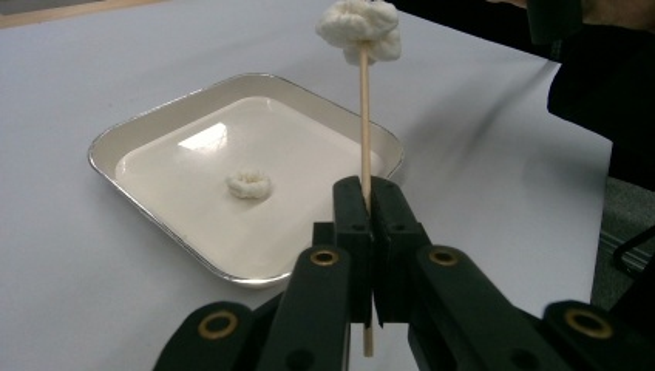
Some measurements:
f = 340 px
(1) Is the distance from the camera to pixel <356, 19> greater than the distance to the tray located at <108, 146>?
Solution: No.
